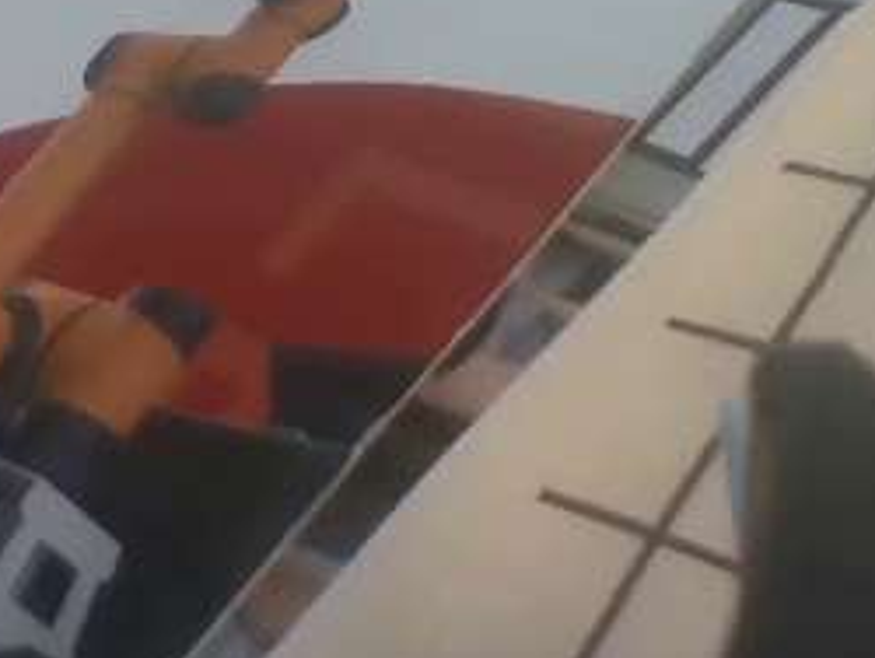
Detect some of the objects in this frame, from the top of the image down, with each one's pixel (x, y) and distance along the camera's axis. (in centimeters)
1. black plastic part: [208, 99]; 39.6 cm
2. black plastic part: [187, 320]; 35.5 cm

